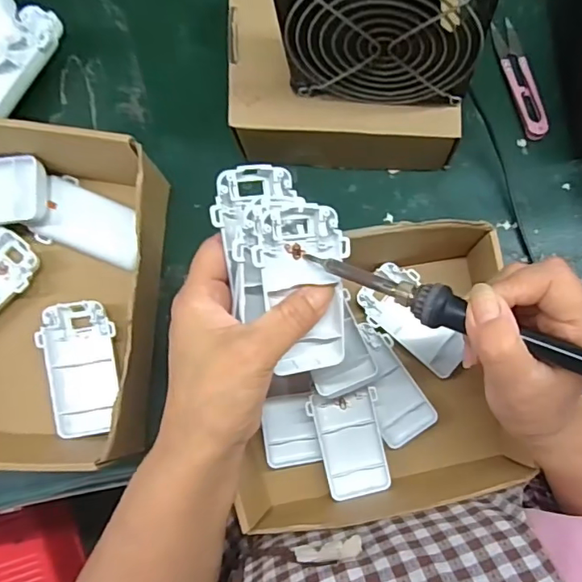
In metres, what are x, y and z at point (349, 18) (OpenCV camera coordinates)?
(0.038, -0.147, 0.308)

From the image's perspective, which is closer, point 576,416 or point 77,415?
point 576,416

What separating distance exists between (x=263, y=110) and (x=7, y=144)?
0.563ft

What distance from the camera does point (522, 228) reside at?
404mm

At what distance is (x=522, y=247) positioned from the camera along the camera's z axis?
402 millimetres

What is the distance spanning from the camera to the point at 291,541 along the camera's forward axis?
1.074 ft

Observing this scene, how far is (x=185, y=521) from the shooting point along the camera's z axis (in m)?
0.288

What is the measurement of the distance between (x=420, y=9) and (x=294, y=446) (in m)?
0.290

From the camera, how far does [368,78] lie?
35.8 cm

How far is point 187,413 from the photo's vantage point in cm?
27.9

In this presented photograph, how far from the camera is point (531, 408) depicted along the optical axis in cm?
23.9

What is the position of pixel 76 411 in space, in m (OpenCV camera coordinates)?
(-0.150, 0.092, 0.404)

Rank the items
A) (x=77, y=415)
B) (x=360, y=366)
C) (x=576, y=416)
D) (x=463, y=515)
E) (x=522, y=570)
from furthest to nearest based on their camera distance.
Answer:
(x=77, y=415) > (x=360, y=366) > (x=463, y=515) > (x=576, y=416) > (x=522, y=570)

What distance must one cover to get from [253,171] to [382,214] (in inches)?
5.70

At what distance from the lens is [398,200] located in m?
0.420

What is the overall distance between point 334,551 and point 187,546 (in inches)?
3.48

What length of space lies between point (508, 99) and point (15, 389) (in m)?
0.448

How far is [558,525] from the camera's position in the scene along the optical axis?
25.2 centimetres

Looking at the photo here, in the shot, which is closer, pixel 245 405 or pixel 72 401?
pixel 245 405

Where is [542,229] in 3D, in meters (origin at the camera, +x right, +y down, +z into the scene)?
(0.212, -0.052, 0.404)

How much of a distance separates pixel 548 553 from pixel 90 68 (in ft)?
1.555

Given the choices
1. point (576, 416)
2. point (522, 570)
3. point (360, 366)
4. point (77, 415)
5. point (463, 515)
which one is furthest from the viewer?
point (77, 415)

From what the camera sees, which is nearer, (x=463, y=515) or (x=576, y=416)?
(x=576, y=416)
